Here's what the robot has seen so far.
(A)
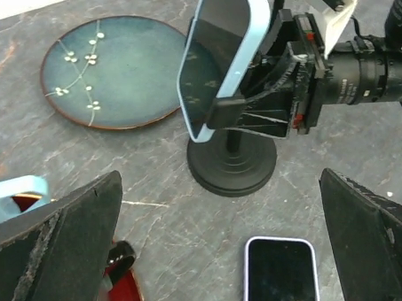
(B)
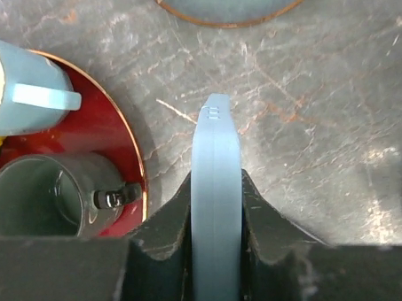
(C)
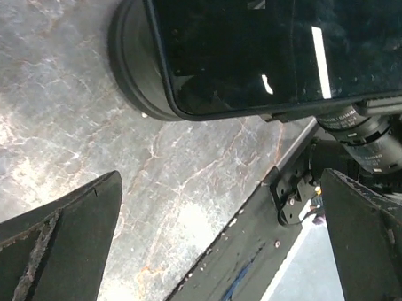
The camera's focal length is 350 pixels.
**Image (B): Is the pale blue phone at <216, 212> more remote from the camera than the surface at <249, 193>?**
no

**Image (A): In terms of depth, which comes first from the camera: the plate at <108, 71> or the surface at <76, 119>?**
surface at <76, 119>

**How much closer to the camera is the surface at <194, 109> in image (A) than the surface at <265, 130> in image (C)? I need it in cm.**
11.4

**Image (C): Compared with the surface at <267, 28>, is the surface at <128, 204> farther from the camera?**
yes

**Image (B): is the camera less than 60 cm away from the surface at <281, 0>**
yes

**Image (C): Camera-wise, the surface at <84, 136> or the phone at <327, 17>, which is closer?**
phone at <327, 17>

